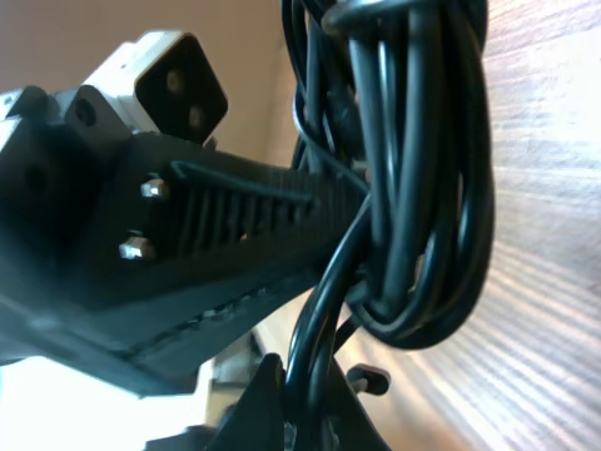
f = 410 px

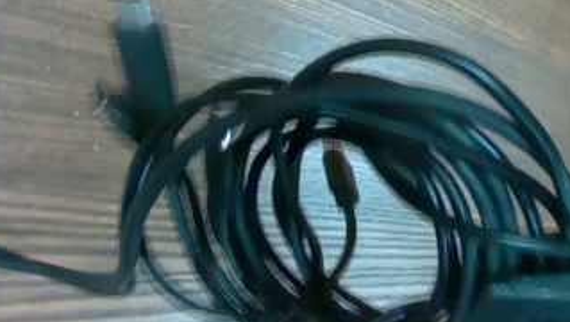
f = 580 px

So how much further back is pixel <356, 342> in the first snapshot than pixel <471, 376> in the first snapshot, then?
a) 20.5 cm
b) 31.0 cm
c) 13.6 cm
c
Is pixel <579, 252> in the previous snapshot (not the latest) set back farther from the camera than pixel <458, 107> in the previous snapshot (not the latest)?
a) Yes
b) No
a
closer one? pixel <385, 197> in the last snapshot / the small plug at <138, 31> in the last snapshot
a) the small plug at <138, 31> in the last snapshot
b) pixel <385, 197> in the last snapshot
a
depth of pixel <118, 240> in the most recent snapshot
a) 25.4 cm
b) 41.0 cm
a
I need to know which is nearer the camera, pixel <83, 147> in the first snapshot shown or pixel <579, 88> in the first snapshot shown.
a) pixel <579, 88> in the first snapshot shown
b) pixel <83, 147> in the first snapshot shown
b
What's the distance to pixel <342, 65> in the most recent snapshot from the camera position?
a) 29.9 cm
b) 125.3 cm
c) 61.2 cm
a
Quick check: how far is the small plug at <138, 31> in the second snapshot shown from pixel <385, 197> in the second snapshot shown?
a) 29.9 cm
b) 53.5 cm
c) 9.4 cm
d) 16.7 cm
d
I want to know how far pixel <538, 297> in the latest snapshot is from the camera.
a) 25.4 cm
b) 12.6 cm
b
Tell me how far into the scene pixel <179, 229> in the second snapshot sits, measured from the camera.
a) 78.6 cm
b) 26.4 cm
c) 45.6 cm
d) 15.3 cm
b
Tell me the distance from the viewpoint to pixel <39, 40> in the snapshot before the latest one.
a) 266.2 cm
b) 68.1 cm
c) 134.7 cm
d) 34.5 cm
b
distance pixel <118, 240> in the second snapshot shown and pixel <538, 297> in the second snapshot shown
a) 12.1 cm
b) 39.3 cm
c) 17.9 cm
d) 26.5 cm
c
